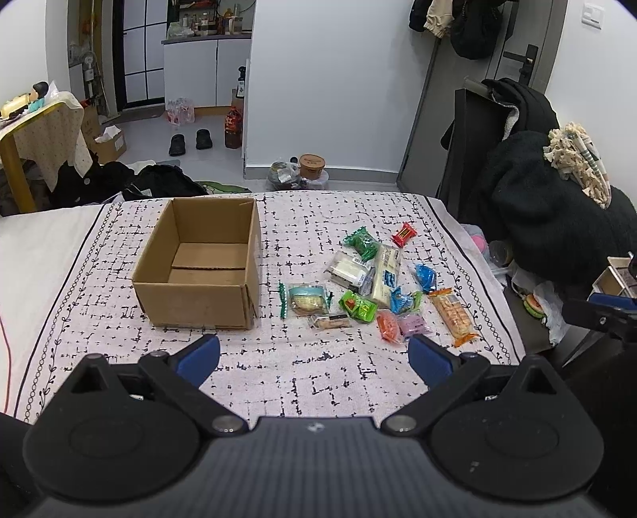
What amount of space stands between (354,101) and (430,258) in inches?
45.84

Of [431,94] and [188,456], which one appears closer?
[188,456]

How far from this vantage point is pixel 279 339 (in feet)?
1.335

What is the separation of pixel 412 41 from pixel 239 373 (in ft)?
5.282

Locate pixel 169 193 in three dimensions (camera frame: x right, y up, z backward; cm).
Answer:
(-61.6, 30.9, -112.9)

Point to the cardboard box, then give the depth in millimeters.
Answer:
[199,271], 479 millimeters

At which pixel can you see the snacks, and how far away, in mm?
(374, 283), 480 mm

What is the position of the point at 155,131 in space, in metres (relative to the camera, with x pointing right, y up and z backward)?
(-1.310, 1.115, -2.007)

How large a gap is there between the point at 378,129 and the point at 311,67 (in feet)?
1.688

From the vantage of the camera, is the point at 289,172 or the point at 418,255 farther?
the point at 289,172

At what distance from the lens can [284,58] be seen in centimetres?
115.1

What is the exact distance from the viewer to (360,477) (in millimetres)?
44

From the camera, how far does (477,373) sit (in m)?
0.078

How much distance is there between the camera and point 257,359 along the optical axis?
36.7 centimetres

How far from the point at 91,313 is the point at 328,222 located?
1.584ft

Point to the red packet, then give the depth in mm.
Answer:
[403, 234], 582 mm

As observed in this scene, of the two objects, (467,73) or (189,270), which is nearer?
(189,270)

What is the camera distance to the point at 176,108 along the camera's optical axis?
6.624 ft

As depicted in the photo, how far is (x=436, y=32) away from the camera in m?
0.887

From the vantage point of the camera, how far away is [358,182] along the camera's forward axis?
5.571 ft
